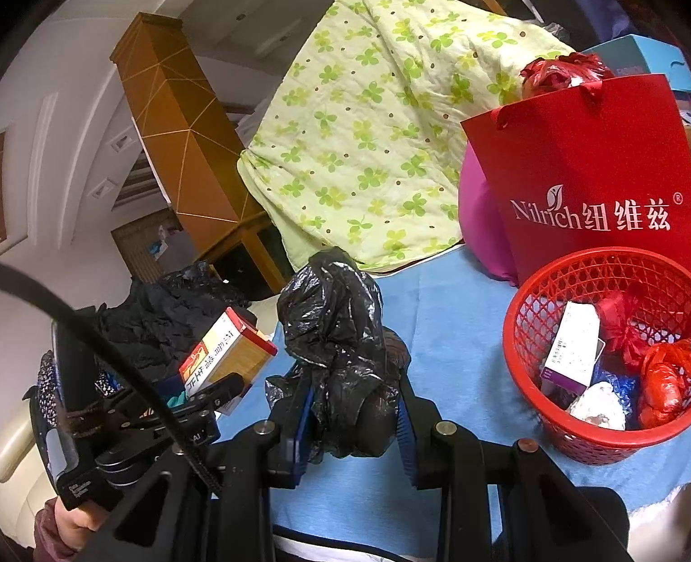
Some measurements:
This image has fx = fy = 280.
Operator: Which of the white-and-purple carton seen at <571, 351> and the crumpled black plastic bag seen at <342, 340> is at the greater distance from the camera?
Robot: The white-and-purple carton.
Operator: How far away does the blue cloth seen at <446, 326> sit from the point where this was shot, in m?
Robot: 0.491 m.
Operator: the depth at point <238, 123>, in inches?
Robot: 144.8 in.
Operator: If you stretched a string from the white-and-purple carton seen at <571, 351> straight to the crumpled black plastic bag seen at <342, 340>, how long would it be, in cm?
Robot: 20.2 cm.
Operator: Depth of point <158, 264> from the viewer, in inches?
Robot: 148.7 in.
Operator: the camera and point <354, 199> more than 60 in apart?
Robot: No.
